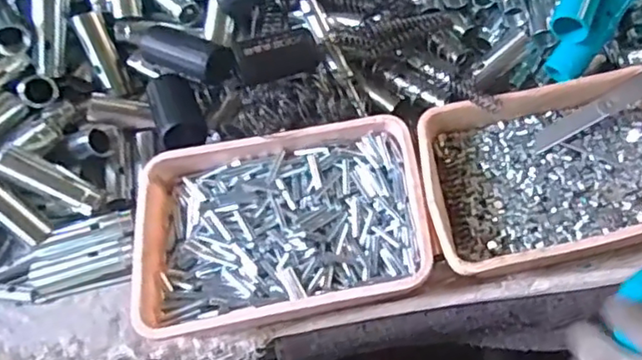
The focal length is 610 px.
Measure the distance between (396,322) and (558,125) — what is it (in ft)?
0.662

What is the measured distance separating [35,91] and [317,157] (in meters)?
0.211

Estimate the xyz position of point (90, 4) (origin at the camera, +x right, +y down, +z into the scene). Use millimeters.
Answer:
(-184, -148, 552)

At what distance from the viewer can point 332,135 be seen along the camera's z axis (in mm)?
480

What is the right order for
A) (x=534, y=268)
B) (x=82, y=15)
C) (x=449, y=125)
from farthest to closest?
(x=82, y=15) > (x=449, y=125) > (x=534, y=268)

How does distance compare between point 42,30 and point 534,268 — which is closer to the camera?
point 534,268

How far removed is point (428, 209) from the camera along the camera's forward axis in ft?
1.391

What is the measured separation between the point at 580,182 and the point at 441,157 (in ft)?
0.364

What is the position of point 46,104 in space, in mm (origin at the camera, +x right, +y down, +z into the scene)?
(-207, -61, 534)

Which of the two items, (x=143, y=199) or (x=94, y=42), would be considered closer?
(x=143, y=199)

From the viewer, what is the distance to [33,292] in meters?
0.493

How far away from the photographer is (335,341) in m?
0.441

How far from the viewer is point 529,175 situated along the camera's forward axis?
0.454 meters

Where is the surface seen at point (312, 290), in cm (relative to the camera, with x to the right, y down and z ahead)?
(-0.2, 7.6, 43.8)

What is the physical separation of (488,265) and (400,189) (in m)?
0.095

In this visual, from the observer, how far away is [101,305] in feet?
1.605

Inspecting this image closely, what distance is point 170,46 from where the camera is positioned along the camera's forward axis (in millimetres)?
504

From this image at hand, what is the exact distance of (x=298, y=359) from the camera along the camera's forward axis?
452 mm

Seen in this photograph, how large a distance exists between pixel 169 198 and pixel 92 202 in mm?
54

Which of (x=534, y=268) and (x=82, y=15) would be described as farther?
(x=82, y=15)

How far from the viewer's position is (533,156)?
0.460 meters

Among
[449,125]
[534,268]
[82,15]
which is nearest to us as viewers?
[534,268]

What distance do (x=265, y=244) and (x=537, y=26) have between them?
0.285 m
